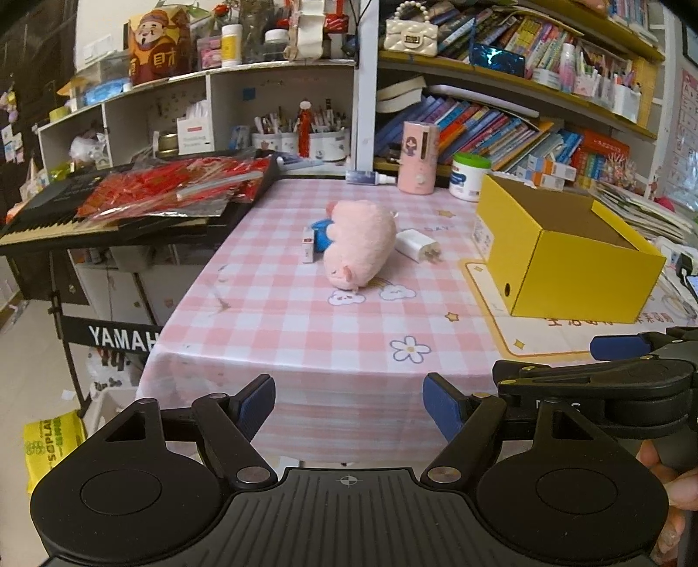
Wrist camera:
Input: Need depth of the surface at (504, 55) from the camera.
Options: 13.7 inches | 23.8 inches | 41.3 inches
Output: 23.8 inches
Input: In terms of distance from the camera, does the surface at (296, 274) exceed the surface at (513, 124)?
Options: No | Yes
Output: No
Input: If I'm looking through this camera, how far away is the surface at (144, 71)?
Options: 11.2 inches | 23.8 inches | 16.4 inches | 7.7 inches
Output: 23.8 inches
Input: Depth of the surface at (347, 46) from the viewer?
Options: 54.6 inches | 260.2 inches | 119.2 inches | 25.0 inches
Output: 25.0 inches
